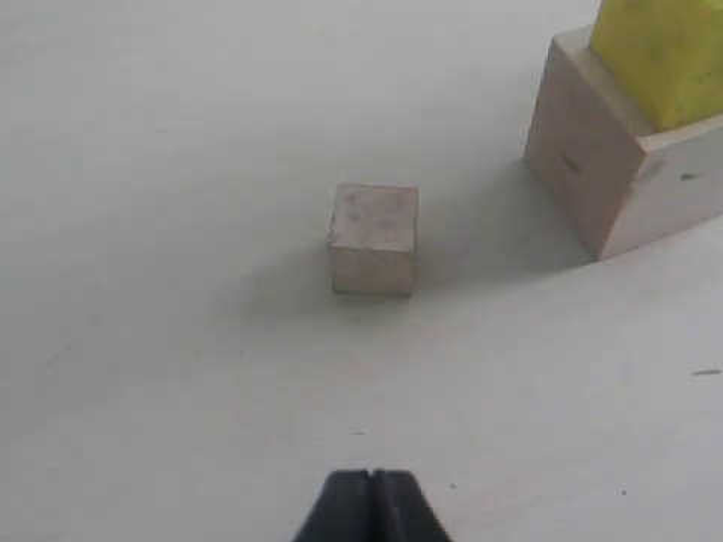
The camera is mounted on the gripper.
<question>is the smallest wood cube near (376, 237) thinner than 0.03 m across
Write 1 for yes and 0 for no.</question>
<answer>0</answer>
